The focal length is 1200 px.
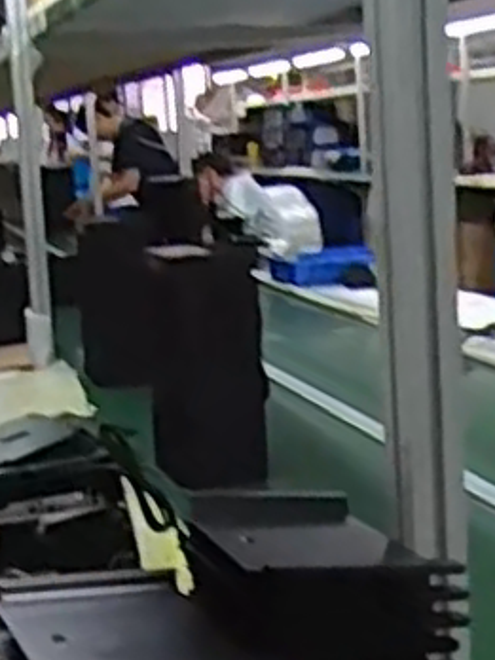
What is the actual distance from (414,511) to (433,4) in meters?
0.320

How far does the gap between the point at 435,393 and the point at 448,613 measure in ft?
0.454

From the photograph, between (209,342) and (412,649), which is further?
(209,342)

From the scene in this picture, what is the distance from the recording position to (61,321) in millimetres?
2729

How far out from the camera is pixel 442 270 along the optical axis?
77.5 centimetres

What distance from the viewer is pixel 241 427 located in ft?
6.122

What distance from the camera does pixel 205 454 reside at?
1.885 m

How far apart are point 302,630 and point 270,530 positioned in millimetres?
128

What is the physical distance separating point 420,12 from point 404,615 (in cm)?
37.3

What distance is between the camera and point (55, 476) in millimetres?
1468

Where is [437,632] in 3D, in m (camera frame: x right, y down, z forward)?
(0.118, 0.189, 0.760)

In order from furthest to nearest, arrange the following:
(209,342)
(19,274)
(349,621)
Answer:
(19,274) > (209,342) > (349,621)

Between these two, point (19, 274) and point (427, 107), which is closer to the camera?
point (427, 107)

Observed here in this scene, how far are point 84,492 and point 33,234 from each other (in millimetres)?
1208

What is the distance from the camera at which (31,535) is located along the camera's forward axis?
1.307 metres

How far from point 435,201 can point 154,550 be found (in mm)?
750

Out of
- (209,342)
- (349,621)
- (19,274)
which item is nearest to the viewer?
(349,621)

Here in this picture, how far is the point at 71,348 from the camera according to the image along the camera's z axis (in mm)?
2772

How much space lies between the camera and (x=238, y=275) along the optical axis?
1820 mm

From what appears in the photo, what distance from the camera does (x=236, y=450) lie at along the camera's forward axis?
1862mm

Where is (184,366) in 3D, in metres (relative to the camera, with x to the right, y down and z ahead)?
(-0.099, 0.058, 1.881)

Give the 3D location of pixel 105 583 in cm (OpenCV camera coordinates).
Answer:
(-9.8, 17.5, 82.1)
